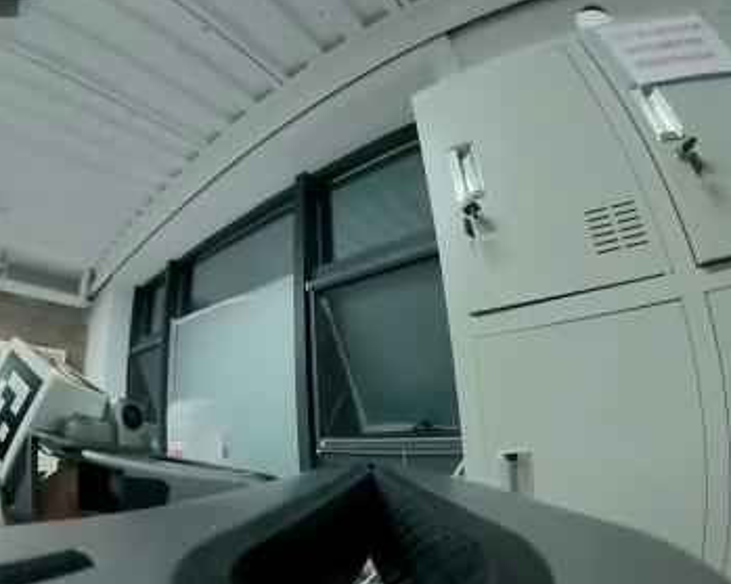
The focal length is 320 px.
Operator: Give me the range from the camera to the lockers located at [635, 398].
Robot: 27 centimetres.
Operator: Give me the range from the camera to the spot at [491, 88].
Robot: 47 centimetres.
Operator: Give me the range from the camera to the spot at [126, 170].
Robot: 195 centimetres.
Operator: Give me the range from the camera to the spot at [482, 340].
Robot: 39 centimetres.
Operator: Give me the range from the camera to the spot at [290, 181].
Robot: 192 centimetres.
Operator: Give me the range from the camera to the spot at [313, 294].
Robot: 159 centimetres.
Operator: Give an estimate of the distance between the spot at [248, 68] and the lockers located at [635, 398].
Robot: 195 centimetres.
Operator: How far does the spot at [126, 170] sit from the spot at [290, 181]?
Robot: 127 centimetres.
